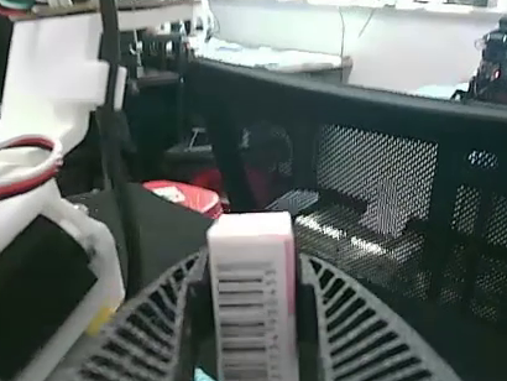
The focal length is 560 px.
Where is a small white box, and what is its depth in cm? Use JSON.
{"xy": [251, 353], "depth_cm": 12.3}
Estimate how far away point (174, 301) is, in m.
0.107
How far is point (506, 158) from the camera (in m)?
0.441
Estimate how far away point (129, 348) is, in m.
0.093
